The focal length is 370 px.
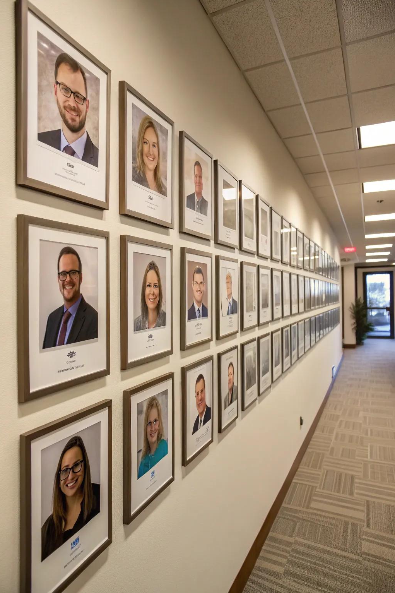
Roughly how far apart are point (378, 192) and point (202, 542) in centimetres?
386

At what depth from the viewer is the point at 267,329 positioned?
2276mm

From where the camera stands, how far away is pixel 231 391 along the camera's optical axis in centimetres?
168

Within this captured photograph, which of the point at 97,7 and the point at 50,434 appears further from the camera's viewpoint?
the point at 97,7

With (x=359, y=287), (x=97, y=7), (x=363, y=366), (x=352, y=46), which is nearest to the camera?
(x=97, y=7)

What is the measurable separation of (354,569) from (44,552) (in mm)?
2005

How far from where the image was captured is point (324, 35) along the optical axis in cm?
163

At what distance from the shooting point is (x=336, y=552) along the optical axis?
2157mm

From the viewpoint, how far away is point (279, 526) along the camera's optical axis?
239 cm

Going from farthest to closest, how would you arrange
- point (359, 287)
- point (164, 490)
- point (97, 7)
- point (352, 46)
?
1. point (359, 287)
2. point (352, 46)
3. point (164, 490)
4. point (97, 7)

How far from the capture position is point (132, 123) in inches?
38.5

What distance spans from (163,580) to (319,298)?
12.8 feet

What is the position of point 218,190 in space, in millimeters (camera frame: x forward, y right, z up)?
(1544, 88, 440)

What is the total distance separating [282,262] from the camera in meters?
2.67

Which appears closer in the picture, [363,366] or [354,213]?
[354,213]

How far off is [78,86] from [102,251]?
35 cm

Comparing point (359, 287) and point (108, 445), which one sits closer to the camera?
point (108, 445)

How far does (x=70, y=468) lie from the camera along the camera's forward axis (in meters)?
0.77

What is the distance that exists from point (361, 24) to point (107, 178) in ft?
4.67

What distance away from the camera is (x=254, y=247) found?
79.1 inches

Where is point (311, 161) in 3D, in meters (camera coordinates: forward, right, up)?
(3.19, 0.97, 1.16)

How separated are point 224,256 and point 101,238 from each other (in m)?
0.83

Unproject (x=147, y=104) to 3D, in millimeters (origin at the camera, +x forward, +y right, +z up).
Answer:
(1038, -140, 535)
